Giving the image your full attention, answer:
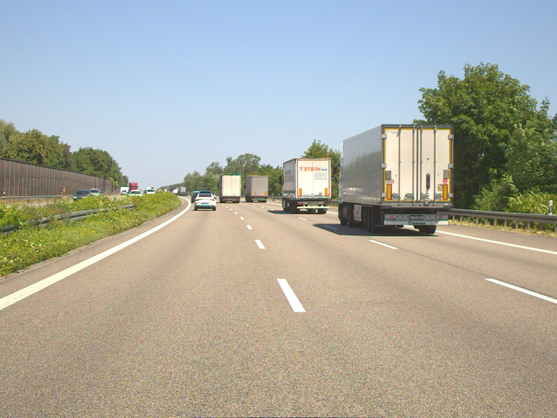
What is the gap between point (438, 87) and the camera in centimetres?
7486

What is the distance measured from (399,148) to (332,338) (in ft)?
97.6

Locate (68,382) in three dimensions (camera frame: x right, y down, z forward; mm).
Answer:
(-1671, 1371, 9481)

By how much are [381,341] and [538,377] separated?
8.58ft

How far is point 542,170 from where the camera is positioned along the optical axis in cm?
5765

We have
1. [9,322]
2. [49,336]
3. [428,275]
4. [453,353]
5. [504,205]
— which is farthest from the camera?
[504,205]

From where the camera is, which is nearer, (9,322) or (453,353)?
(453,353)

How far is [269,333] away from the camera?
42.2 ft

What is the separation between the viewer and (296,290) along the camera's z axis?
18555mm

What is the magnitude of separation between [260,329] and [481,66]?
195ft

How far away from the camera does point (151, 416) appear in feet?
26.6

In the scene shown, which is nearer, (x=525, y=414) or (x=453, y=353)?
(x=525, y=414)

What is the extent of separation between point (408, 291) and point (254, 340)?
645 cm

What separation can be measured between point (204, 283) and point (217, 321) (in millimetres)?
5534

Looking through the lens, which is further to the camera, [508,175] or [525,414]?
[508,175]

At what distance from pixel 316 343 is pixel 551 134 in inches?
1902

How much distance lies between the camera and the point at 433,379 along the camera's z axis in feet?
31.8

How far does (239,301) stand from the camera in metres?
16.6

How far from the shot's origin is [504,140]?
68289 millimetres

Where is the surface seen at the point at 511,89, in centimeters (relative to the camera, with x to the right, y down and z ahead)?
(1361, -692, 6953)

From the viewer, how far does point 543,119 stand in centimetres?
5914

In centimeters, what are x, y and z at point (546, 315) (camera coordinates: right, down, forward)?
(336, 133, 1494)

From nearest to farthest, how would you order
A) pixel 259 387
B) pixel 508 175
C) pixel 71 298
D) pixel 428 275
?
pixel 259 387 < pixel 71 298 < pixel 428 275 < pixel 508 175
